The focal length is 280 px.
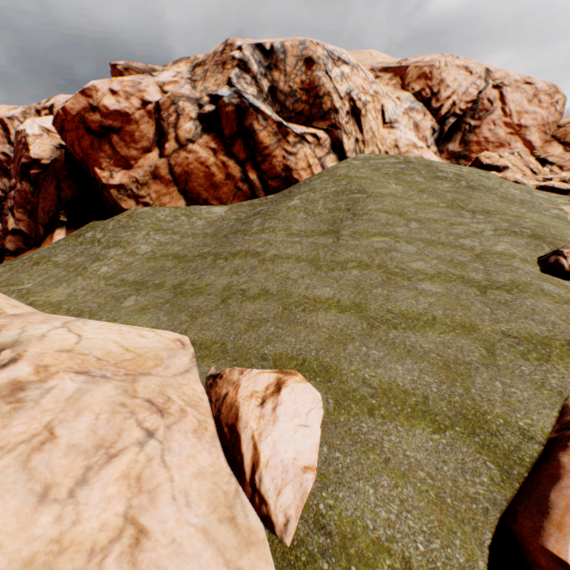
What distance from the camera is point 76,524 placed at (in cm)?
415

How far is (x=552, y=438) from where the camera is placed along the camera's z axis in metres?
5.25

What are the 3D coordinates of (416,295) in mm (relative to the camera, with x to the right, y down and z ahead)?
(4523, 353, 9812)

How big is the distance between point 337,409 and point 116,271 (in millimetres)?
16857

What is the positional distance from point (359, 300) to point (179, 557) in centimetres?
794

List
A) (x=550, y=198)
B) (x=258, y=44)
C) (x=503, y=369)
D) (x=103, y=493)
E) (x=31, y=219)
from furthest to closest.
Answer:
1. (x=31, y=219)
2. (x=258, y=44)
3. (x=550, y=198)
4. (x=503, y=369)
5. (x=103, y=493)

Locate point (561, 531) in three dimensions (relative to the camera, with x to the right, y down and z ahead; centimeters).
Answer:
(357, 318, 368)

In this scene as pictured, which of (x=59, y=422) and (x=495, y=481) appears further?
(x=59, y=422)

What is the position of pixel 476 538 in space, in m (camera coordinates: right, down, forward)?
(2.90, 3.84, 4.32)

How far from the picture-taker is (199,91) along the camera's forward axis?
25531mm

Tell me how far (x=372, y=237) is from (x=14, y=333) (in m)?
13.8

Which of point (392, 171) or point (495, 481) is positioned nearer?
point (495, 481)

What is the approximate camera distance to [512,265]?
36.1 ft

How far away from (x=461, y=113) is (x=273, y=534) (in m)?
53.2

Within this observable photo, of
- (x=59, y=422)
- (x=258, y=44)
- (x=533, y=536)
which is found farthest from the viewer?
(x=258, y=44)

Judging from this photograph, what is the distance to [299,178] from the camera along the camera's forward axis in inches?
1044

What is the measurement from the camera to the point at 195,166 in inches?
983

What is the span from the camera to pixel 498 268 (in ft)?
35.7

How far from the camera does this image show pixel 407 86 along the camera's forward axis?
40844 millimetres

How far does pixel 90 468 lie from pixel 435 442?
20.7 ft

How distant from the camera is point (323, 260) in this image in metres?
13.2

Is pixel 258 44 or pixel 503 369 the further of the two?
pixel 258 44

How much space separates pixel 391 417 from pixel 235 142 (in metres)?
25.2
